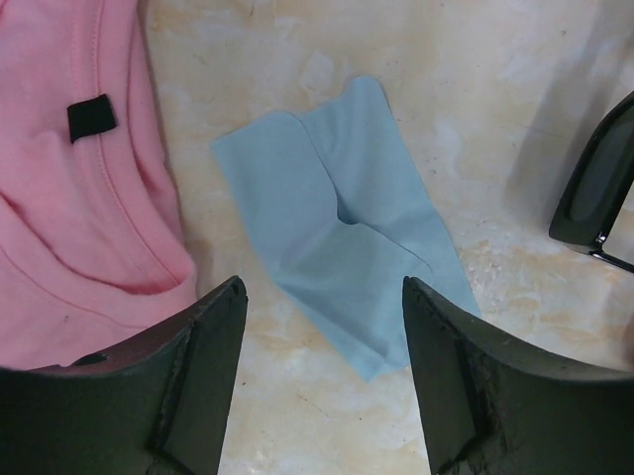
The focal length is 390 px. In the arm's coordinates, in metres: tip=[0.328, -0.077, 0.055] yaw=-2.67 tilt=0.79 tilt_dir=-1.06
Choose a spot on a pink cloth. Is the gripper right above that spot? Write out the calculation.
Pink cloth: pixel (97, 266)
Spot straight below the gripper: (328, 273)
Error right in the image ≈ -0.106 m
Error up in the image ≈ 0.004 m
Image right, in the arm's axes = (cos(yaw), sin(yaw)) = (cos(-2.67), sin(-2.67)) = (-0.891, -0.454)
Image up, in the arm's axes = (-sin(yaw), cos(yaw)) = (0.454, -0.891)
Move = error right × image right + error up × image up = -0.106 × (-0.891, -0.454) + 0.004 × (0.454, -0.891) = (0.096, 0.045) m
Goal = tip + move = (0.328, -0.077) + (0.096, 0.045) = (0.424, -0.032) m
Distance to move = √(0.096² + 0.045²) = 0.106 m
Lined up (within 0.02 m)? 0.106 ≥ 0.02, so no
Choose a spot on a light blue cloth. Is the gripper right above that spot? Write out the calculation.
Light blue cloth: pixel (369, 233)
Spot straight below the gripper: (328, 273)
Error right in the image ≈ 0.018 m
Error up in the image ≈ 0.019 m
Image right, in the arm's axes = (cos(yaw), sin(yaw)) = (cos(-2.67), sin(-2.67)) = (-0.891, -0.454)
Image up, in the arm's axes = (-sin(yaw), cos(yaw)) = (0.454, -0.891)
Move = error right × image right + error up × image up = 0.018 × (-0.891, -0.454) + 0.019 × (0.454, -0.891) = (-0.007, -0.025) m
Goal = tip + move = (0.328, -0.077) + (-0.007, -0.025) = (0.321, -0.102) m
Distance to move = √((-0.007)² + (-0.025)²) = 0.026 m
Lined up (within 0.02 m)? 0.026 ≥ 0.02, so no
